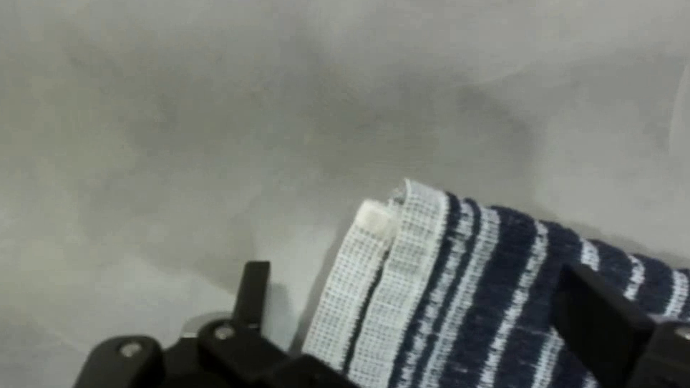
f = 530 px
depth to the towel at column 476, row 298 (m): 0.170
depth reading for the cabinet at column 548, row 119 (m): no cabinet visible
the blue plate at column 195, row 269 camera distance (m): blue plate not visible
